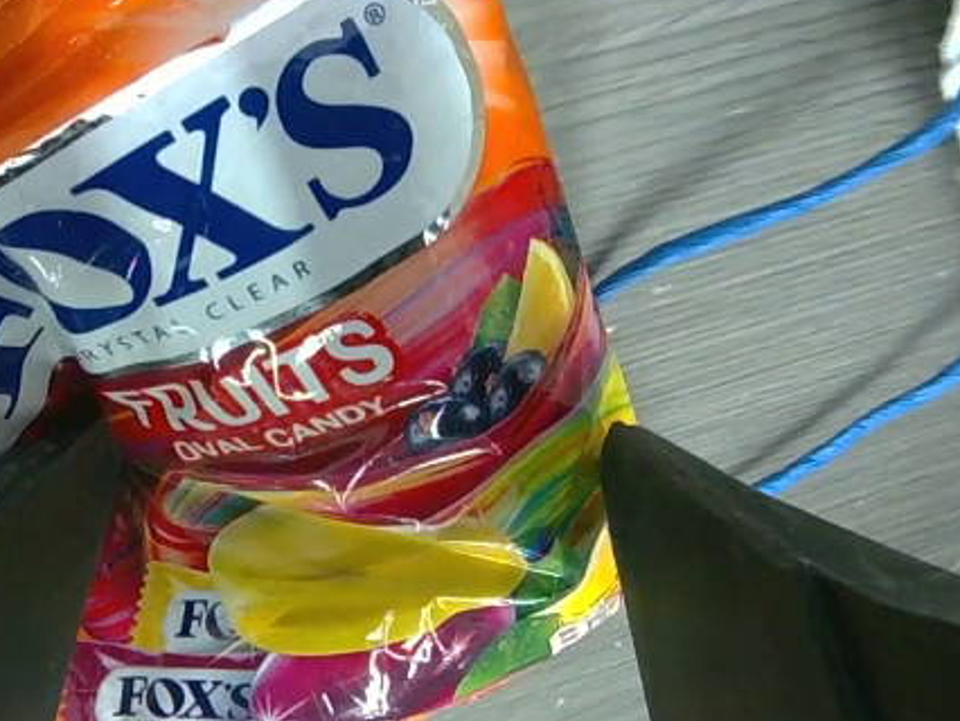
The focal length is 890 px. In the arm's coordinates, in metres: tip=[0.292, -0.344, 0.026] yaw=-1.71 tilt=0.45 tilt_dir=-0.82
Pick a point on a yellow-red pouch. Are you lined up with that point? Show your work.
Yellow-red pouch: at (321, 690)
Spot straight below the gripper: (352, 433)
Offset right in the image ≈ -0.013 m
Offset up in the image ≈ -0.023 m
Image right, in the arm's axes = (cos(yaw), sin(yaw)) = (cos(-1.71), sin(-1.71)) = (-0.139, -0.990)
Image up, in the arm's axes = (-sin(yaw), cos(yaw)) = (0.990, -0.139)
Move = offset right · image right + offset up · image up = -0.013 · (-0.139, -0.990) + (-0.023) · (0.990, -0.139) = (-0.021, 0.016) m
New position = tip + move = (0.292, -0.344) + (-0.021, 0.016) = (0.271, -0.328) m
Distance to move = √((-0.021)² + 0.016²) = 0.026 m
Lined up (within 0.02 m)? 0.026 ≥ 0.02, so no
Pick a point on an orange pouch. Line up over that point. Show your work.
Orange pouch: at (163, 172)
Spot straight below the gripper: (352, 433)
Offset right in the image ≈ -0.027 m
Offset up in the image ≈ 0.057 m
Image right, in the arm's axes = (cos(yaw), sin(yaw)) = (cos(-1.71), sin(-1.71)) = (-0.139, -0.990)
Image up, in the arm's axes = (-sin(yaw), cos(yaw)) = (0.990, -0.139)
Move = offset right · image right + offset up · image up = -0.027 · (-0.139, -0.990) + 0.057 · (0.990, -0.139) = (0.060, 0.019) m
New position = tip + move = (0.292, -0.344) + (0.060, 0.019) = (0.352, -0.325) m
Distance to move = √(0.060² + 0.019²) = 0.063 m
Lined up before the move (within 0.02 m)? 0.063 ≥ 0.02, so no
